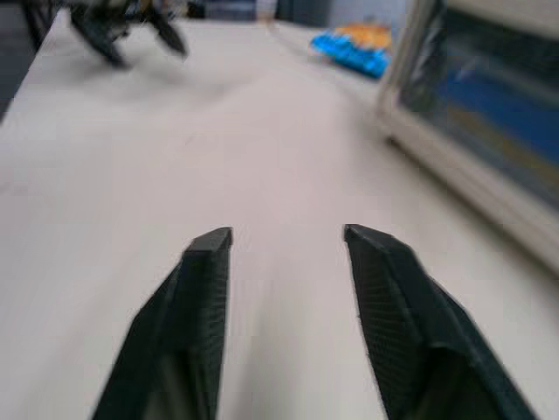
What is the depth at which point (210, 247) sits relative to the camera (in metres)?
0.08

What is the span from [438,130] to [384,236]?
0.920 ft

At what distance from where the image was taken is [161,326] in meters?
0.06

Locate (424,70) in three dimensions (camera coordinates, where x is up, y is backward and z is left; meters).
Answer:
(0.135, -0.335, -0.146)

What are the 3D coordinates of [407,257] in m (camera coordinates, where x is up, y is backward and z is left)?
(-0.010, -0.072, -0.028)

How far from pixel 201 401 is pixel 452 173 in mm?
286

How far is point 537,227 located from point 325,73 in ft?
1.25

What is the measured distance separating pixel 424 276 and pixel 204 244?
4.7 centimetres

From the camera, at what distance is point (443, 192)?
29.3 cm

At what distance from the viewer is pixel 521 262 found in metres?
0.23

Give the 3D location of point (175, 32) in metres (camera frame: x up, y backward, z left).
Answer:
(0.207, -0.403, 0.117)

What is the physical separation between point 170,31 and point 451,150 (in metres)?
0.33

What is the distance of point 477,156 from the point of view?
0.935 ft

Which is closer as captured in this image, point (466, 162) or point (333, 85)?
point (466, 162)

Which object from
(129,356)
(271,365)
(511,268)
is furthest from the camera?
(511,268)

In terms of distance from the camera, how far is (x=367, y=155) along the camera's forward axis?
33.5 cm

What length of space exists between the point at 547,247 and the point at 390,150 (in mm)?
157

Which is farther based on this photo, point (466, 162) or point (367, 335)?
point (466, 162)

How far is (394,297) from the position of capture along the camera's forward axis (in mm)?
64

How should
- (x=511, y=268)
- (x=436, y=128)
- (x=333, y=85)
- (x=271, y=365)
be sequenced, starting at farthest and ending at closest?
1. (x=333, y=85)
2. (x=436, y=128)
3. (x=511, y=268)
4. (x=271, y=365)

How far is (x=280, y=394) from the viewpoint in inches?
5.67

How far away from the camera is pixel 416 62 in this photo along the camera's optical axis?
12.99 inches

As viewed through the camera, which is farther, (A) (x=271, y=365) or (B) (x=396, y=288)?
(A) (x=271, y=365)
